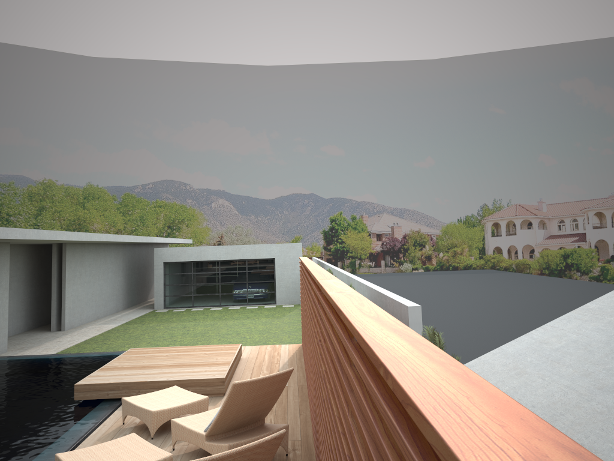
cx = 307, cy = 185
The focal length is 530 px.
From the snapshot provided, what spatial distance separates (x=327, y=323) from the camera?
2.76 meters

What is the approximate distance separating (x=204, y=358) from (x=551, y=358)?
6.09 m

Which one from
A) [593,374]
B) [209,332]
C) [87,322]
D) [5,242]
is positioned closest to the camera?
[593,374]

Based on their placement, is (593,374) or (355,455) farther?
(593,374)

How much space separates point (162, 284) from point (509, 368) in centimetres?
1775

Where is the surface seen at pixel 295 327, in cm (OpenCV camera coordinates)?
(-38, 456, 1709)

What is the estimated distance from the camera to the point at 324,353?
10.8ft

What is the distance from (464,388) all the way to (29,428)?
22.1 ft

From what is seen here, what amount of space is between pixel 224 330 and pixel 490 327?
9.44m

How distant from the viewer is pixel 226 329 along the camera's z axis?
17.1 m

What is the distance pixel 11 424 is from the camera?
627 centimetres

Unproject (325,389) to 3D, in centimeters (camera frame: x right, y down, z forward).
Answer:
(11, 119, 310)

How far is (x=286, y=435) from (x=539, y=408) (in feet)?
15.7

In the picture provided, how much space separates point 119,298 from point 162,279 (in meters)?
2.03

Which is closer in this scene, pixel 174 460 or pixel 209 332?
pixel 174 460

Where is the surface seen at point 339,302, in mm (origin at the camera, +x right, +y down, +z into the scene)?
(131, 478, 2171)

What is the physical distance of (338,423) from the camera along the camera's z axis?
224cm

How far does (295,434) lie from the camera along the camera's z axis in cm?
560

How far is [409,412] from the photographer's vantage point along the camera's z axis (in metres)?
0.82

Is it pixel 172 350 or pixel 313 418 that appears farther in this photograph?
pixel 172 350

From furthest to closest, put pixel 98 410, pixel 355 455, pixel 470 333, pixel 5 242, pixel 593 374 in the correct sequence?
pixel 470 333 > pixel 5 242 > pixel 593 374 > pixel 98 410 > pixel 355 455

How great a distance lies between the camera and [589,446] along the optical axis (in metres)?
6.50

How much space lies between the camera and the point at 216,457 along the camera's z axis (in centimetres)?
299
